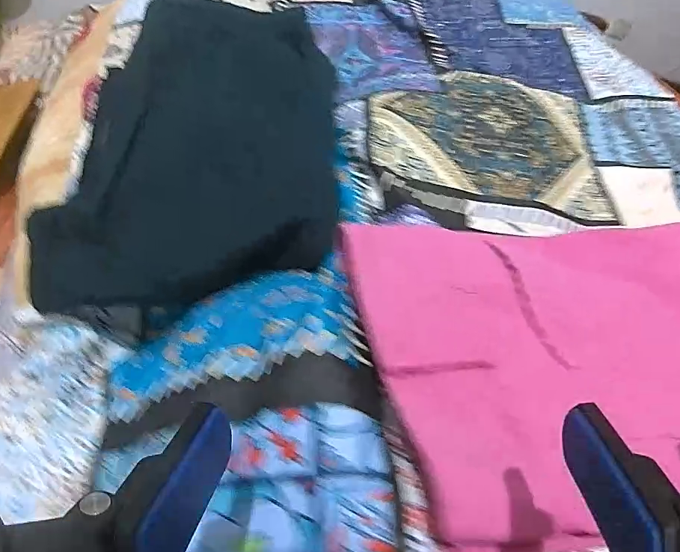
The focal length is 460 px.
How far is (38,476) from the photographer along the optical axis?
0.24m

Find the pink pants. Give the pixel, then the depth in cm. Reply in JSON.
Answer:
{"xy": [558, 342], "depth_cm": 23.2}

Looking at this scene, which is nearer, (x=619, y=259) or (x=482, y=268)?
(x=482, y=268)

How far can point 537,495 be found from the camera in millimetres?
140

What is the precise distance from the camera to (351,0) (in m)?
0.56

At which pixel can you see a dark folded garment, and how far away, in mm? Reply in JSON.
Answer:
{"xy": [200, 162], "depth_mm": 330}

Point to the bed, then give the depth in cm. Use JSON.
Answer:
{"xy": [469, 132], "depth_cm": 37.7}

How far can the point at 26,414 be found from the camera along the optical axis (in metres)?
0.26

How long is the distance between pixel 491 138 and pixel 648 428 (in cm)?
27.7

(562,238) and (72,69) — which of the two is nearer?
(562,238)

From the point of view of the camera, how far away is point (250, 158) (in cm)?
32.5

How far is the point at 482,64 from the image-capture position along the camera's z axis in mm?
525

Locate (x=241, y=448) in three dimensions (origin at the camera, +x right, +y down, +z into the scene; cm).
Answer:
(-4.3, 7.1, 18.1)

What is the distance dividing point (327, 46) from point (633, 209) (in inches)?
16.24

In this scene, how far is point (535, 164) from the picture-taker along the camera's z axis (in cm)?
37.2

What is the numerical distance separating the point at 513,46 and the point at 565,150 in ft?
0.72

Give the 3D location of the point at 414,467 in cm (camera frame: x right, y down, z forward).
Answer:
(2.8, 7.4, 16.6)

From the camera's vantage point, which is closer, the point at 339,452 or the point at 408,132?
the point at 339,452

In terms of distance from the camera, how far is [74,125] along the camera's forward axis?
0.43 m

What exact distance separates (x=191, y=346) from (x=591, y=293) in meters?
0.25
